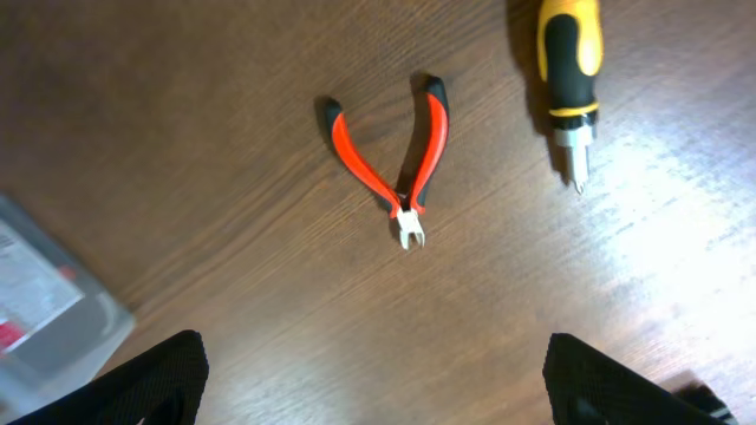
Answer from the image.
> If the hand sits mid-frame, which side of it, left or right, has more room to spare because of the screwdriver at 569,59?
left
> Using top-left origin pixel coordinates, which of the cutters at 404,200 or the screwdriver at 569,59 has the minimum vertical coordinate?
the screwdriver
> If a banner gradually covered the image from the top down, which of the cutters at 404,200 or the screwdriver at 569,59 would be hidden first?
the screwdriver
> With pixel columns counted from the left edge, is the screwdriver at 569,59's column minus the centre column positive or negative?
positive
